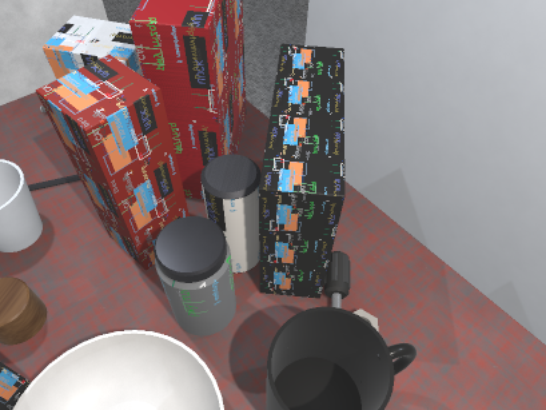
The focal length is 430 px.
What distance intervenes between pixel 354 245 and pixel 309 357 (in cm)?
14.5

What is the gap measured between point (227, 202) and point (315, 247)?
86mm

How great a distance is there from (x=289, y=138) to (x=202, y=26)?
0.114 m

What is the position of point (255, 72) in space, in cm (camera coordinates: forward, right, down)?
(215.0, -8.5, -65.1)

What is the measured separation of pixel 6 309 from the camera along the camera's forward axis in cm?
38.9

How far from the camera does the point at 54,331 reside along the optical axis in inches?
16.56

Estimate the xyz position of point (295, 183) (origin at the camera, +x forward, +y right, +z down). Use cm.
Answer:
(32.3, 1.7, -1.6)

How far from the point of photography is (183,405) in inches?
14.62

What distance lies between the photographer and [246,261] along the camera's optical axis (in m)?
0.446

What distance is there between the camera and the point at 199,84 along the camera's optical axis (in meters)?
0.397

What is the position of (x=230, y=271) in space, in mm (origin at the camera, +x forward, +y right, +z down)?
(366, -37, 57)

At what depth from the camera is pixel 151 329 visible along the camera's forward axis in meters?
0.424

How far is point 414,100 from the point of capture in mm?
828

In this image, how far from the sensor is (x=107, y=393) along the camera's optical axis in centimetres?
38.0

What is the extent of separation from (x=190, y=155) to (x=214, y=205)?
4.57 inches

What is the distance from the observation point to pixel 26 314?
0.395 m
